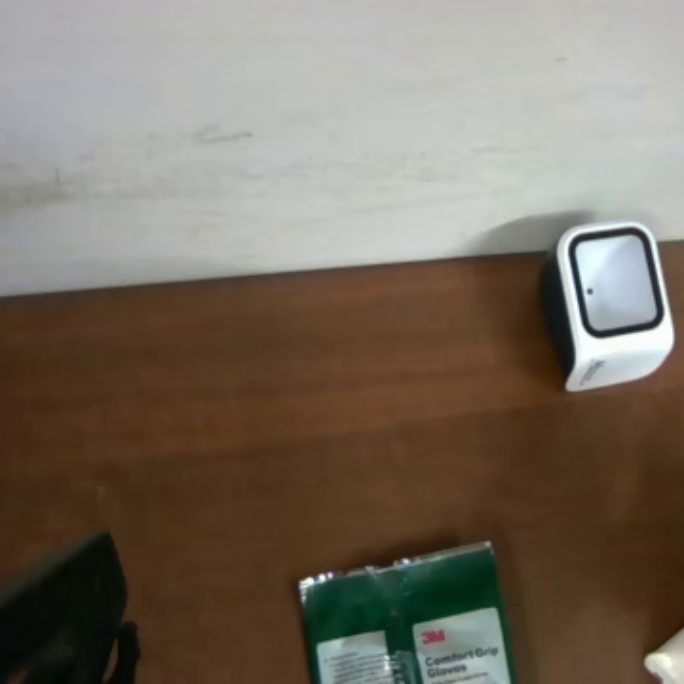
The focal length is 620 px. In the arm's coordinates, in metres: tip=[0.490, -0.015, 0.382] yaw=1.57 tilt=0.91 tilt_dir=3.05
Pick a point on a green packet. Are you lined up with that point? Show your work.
Green packet: pixel (405, 620)
Where the gripper would land if lowered straight down: (365, 622)
Gap right in the picture ≈ 0.028 m
Gap up in the picture ≈ 0.001 m
Picture right, in the arm's axes = (cos(yaw), sin(yaw)) = (cos(1.57), sin(1.57)) = (0.001, 1.000)
Picture up, in the arm's axes = (-sin(yaw), cos(yaw)) = (-1.000, 0.001)
Move = gap right * picture right + gap up * picture up = 0.028 * (0.001, 1.000) + 0.001 * (-1.000, 0.001) = (-0.001, 0.028) m
Goal = tip + move = (0.490, -0.015) + (-0.001, 0.028) = (0.489, 0.013) m
Distance to move = sqrt((-0.001)^2 + 0.028^2) = 0.028 m
Lined up (within 0.02 m)? 0.028 >= 0.02, so no
